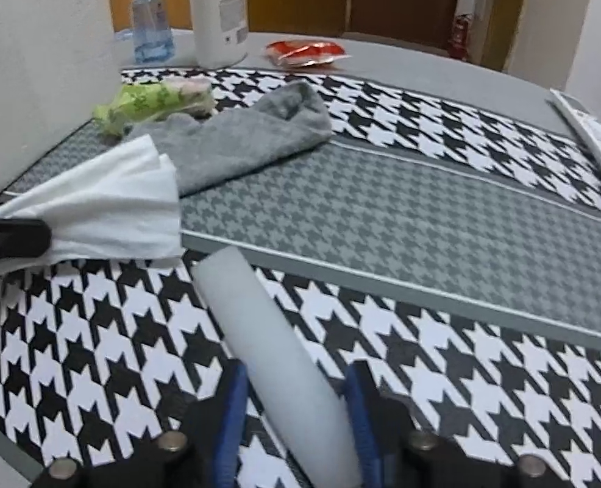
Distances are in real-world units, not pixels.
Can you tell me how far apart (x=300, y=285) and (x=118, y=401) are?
88 mm

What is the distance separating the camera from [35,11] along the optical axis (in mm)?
181

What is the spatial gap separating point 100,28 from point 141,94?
0.104 m

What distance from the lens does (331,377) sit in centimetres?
12.8

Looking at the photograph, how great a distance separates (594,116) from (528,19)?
1.558 meters

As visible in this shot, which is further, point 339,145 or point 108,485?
point 339,145

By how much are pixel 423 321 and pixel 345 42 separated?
41.7cm

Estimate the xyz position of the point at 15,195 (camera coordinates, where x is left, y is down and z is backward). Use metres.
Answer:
(0.204, -0.039, -0.210)

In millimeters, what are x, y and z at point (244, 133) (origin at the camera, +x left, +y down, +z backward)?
(33, -67, -217)

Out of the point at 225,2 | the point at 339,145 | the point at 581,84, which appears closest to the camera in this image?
the point at 339,145

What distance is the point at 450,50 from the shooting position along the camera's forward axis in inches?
118.14

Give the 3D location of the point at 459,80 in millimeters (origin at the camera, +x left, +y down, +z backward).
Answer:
(-175, -185, -361)

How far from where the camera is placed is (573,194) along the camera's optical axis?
22.0 centimetres

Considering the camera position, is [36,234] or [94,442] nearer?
[94,442]

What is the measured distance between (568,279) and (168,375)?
0.199 m

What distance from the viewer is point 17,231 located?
132 millimetres

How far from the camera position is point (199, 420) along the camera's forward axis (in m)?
0.084

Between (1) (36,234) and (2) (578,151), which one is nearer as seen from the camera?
(1) (36,234)

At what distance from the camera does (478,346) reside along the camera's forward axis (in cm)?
13.7

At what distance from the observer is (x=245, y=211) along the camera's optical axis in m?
0.192

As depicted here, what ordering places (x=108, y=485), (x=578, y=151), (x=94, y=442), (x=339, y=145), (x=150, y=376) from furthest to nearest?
(x=578, y=151) → (x=339, y=145) → (x=150, y=376) → (x=94, y=442) → (x=108, y=485)

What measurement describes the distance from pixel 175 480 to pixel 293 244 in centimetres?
12.4

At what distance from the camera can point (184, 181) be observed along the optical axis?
20.1cm
